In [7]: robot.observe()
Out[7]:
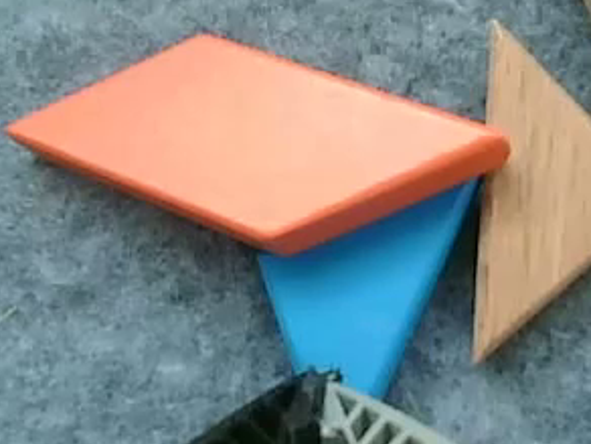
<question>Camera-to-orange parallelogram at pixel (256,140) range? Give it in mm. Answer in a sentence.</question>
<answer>The depth of the orange parallelogram at pixel (256,140) is 123mm.</answer>
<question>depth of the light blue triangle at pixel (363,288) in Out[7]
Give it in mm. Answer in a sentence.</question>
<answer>The z-distance from the camera to the light blue triangle at pixel (363,288) in Out[7] is 122mm.</answer>
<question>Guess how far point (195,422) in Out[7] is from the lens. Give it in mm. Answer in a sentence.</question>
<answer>The depth at point (195,422) in Out[7] is 136mm.</answer>
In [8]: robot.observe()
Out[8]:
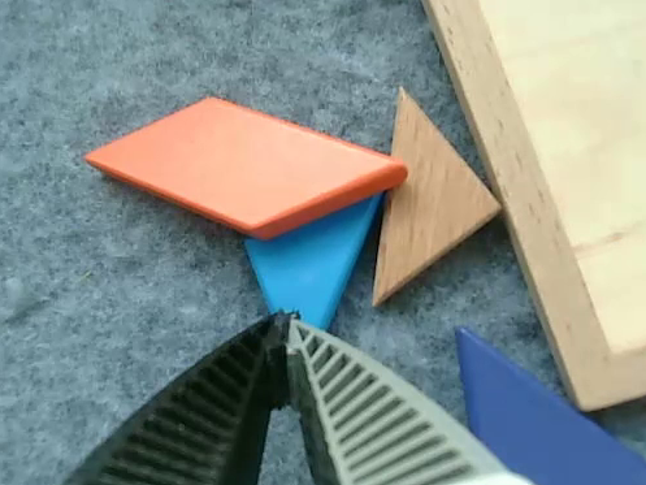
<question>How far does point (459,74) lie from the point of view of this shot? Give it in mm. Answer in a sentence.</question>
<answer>Measured from the camera, point (459,74) is 126mm away.</answer>
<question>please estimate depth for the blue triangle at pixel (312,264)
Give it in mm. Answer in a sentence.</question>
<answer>Measured from the camera, the blue triangle at pixel (312,264) is 124mm away.</answer>
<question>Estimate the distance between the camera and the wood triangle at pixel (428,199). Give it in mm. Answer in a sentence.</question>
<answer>The distance from the camera to the wood triangle at pixel (428,199) is 120mm.</answer>
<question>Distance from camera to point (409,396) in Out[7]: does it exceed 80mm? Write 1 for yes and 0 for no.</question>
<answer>1</answer>
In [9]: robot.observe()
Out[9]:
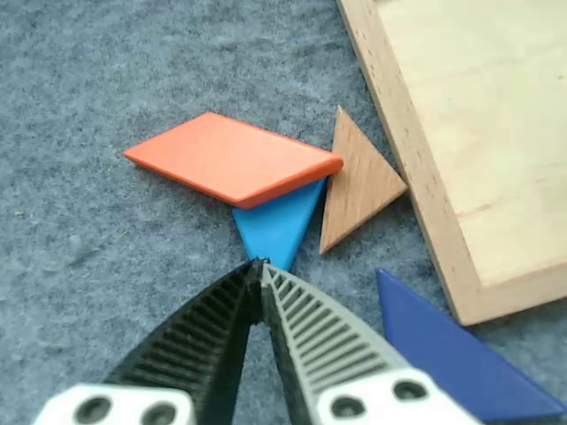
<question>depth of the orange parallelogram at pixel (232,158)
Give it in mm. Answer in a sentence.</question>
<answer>The orange parallelogram at pixel (232,158) has a depth from the camera of 122mm.</answer>
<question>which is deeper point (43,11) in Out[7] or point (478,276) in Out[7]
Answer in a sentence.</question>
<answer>When point (43,11) in Out[7] and point (478,276) in Out[7] are compared by camera distance, the farther is point (43,11) in Out[7].</answer>
